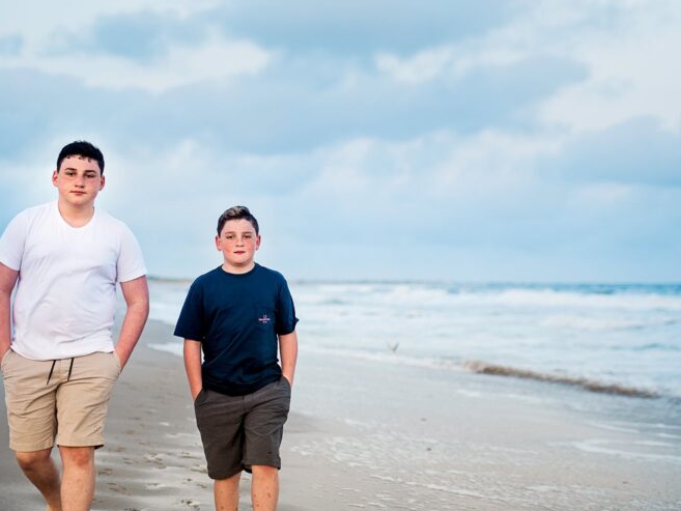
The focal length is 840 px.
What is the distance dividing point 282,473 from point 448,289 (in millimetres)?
62451

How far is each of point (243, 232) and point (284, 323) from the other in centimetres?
48

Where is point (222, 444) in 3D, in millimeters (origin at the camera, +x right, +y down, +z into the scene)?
(-559, 892, 3989)

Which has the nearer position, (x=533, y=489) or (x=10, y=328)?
(x=10, y=328)

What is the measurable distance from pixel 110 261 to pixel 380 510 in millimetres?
2423

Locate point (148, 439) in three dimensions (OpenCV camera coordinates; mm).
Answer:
(-1538, 1480, 6771)

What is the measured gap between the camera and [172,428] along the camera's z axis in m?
7.39

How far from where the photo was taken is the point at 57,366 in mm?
3741

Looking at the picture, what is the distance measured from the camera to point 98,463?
5701mm

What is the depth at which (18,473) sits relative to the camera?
17.2ft

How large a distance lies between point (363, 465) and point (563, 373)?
8561mm

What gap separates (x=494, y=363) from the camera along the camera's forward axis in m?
15.4

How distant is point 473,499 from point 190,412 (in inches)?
142

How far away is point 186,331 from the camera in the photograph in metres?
3.94

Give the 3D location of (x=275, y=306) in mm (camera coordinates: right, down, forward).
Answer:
(-313, 244, 4036)

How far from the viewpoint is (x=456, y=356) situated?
1693 cm

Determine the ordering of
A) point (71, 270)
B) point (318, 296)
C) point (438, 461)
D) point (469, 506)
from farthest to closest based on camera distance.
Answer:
1. point (318, 296)
2. point (438, 461)
3. point (469, 506)
4. point (71, 270)

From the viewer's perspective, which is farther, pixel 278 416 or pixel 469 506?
pixel 469 506

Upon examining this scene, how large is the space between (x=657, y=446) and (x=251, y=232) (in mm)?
5873

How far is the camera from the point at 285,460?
255 inches

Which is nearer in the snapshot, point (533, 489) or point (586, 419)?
point (533, 489)

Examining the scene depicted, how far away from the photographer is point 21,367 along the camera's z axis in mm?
3748

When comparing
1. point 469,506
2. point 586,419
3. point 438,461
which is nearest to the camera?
point 469,506
